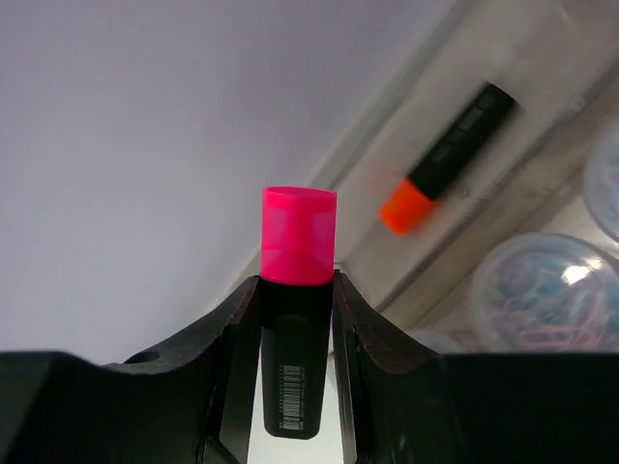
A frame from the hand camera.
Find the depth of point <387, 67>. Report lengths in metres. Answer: 0.287
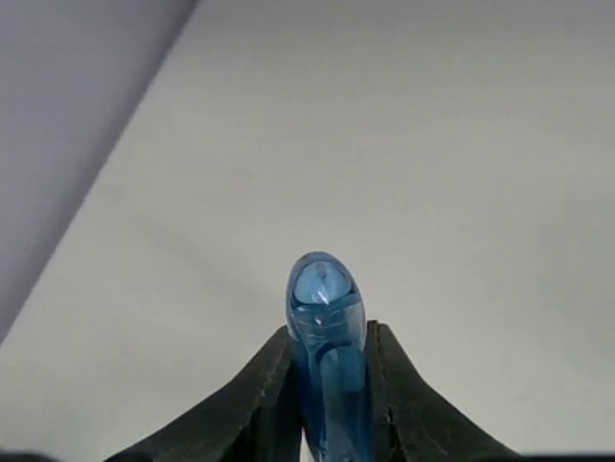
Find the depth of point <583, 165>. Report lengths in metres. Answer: 0.429
